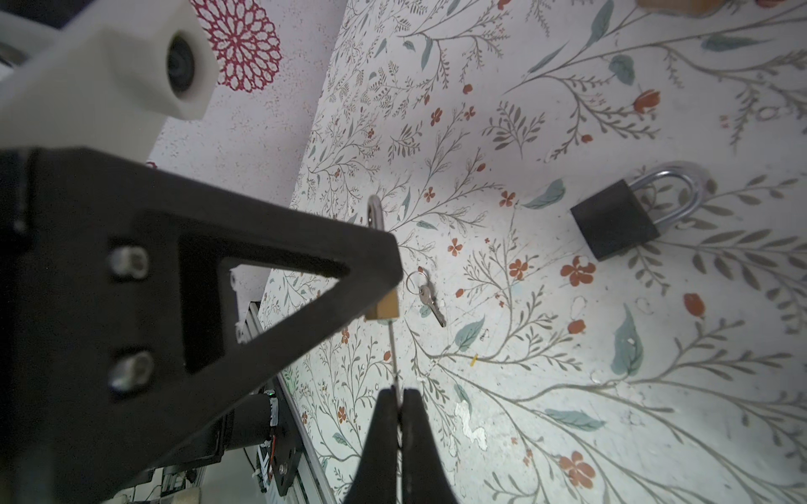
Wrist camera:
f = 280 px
The black padlock at (x=615, y=223) measures three centimetres across.
In this image, the depth of the thin silver key at (x=427, y=296) is roughly twenty-four centimetres.
When the small brass padlock at (x=385, y=310) and the black padlock at (x=615, y=223) are compared by distance to the camera, the closer is the small brass padlock.
A string stretched from the thin silver key at (x=427, y=296) to the black padlock at (x=615, y=223) would measure fourteen centimetres.
